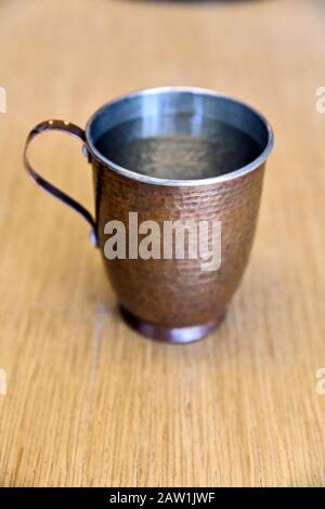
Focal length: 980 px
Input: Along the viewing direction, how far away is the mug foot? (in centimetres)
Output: 48.5
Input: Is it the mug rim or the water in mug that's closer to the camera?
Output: mug rim
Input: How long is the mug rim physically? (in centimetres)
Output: 8.1
